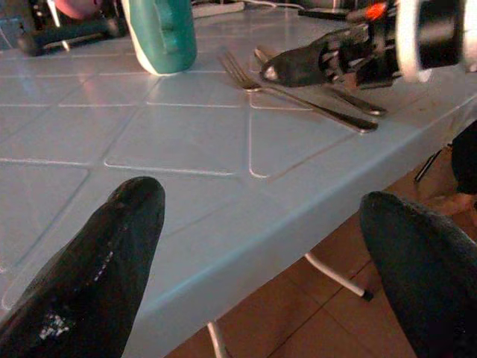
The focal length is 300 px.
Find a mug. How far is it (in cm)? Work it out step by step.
Location: (161, 24)
Edges: (132, 38), (194, 31)
Span in pixels = sqrt((194 - 132)^2 + (38 - 31)^2) = 62 px
Physical span: about 7.4 cm
Distance from the camera = focal length * physical span / span in pixels = 300 * 7.4 / 62 = 35.8 cm
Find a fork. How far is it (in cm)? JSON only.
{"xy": [363, 126], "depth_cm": 23.7}
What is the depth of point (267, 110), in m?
0.272
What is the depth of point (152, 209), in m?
0.090
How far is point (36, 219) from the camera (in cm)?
17.3
